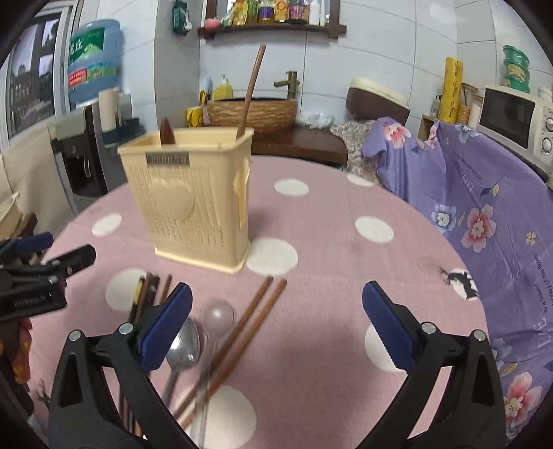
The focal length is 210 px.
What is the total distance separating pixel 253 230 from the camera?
1.051ft

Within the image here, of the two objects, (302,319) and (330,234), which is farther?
(330,234)

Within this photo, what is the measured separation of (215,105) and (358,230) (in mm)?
683

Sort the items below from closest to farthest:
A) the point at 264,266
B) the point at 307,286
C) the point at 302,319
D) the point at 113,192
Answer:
1. the point at 302,319
2. the point at 307,286
3. the point at 264,266
4. the point at 113,192

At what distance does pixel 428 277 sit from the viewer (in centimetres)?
24.5

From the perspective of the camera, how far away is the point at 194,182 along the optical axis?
17.9 centimetres

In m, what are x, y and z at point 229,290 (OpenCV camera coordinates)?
(-0.055, 0.077, 0.230)

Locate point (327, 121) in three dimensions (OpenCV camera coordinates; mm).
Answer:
(252, -512, 957)

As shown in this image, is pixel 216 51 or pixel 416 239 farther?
pixel 216 51

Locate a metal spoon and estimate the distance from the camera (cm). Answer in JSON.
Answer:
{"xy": [183, 345], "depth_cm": 15.5}

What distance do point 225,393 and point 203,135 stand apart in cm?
26.4

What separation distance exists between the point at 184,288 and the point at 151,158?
0.14 meters

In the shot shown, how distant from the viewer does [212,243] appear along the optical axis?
0.749 feet

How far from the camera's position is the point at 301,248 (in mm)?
292

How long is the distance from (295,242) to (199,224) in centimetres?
14.1

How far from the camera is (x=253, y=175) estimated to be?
1.565ft

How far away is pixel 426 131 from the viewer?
869 mm

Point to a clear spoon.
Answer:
[217,314]

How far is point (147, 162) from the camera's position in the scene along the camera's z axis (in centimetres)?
17.5
